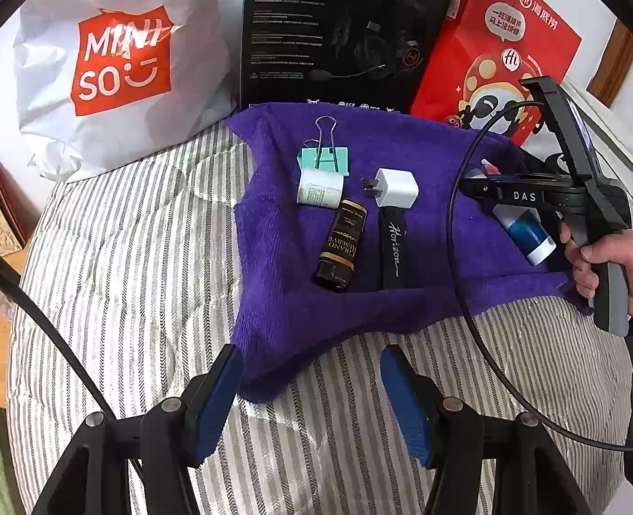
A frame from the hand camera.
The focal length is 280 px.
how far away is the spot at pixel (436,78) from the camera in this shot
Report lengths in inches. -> 10.2 inches.
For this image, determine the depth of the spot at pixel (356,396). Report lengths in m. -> 0.149 meters.
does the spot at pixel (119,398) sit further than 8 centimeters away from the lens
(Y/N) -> Y.
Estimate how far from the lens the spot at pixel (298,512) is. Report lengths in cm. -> 10.6 centimeters.
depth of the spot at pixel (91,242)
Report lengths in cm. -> 17.6 centimeters.
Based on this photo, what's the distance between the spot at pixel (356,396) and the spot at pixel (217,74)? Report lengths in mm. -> 298 millimeters.
